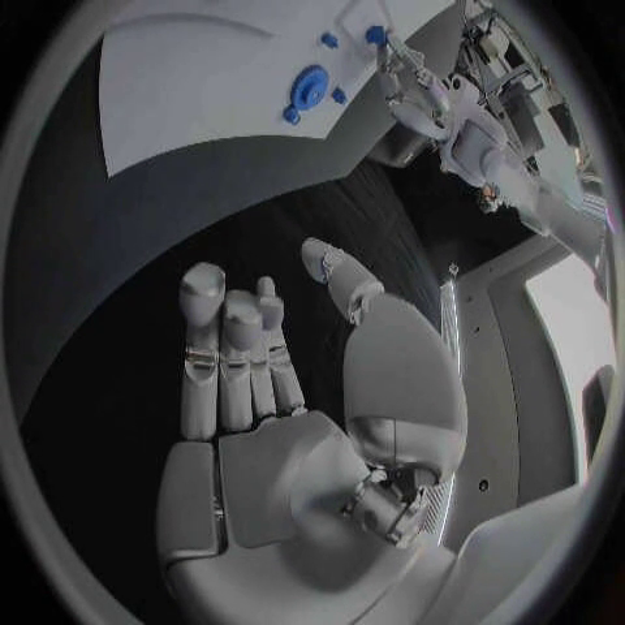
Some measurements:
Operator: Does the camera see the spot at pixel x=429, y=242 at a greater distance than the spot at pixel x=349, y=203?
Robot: yes
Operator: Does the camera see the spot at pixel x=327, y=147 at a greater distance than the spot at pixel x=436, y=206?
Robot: no
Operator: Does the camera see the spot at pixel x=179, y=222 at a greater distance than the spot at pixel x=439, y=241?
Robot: no
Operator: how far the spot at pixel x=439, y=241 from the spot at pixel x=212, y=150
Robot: around 3.81 m
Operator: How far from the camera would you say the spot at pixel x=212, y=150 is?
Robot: around 0.16 m
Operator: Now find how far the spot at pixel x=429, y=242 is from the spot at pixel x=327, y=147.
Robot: around 3.42 m
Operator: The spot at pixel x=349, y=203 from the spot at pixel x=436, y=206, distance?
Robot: around 2.40 m
